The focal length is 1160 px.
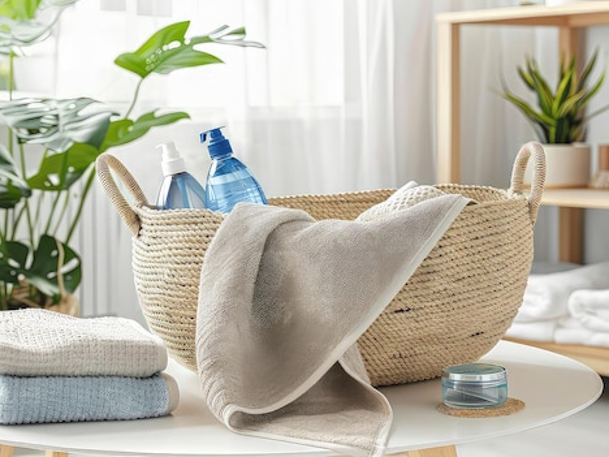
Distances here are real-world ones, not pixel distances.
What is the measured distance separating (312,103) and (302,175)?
6.8 inches

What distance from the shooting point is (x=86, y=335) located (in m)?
1.01

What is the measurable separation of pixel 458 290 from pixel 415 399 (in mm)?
107

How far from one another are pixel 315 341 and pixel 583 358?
172 cm

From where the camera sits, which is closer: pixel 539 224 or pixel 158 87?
pixel 158 87

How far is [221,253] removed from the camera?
3.29ft

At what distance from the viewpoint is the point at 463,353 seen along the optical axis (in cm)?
111

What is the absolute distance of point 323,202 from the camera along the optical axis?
1.34 meters

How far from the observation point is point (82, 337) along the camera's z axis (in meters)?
1.00

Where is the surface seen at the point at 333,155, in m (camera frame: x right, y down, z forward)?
(0.07, -0.18, 2.82)

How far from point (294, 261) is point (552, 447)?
4.39 feet

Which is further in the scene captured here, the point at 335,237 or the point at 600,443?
the point at 600,443

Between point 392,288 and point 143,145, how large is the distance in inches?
64.3

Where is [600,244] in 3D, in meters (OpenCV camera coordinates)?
(0.79, 0.04, 3.13)

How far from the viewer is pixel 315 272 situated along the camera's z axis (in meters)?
0.98

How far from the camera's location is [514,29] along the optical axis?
10.4 feet

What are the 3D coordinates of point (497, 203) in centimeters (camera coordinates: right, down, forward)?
(18, -2, 110)

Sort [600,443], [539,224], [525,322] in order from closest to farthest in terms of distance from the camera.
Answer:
[600,443] < [525,322] < [539,224]

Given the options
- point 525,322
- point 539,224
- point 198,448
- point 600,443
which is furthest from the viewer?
point 539,224

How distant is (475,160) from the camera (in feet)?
10.3

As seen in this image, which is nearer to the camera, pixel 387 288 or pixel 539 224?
pixel 387 288

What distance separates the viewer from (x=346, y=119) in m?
2.86

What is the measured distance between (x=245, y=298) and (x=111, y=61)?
1622mm
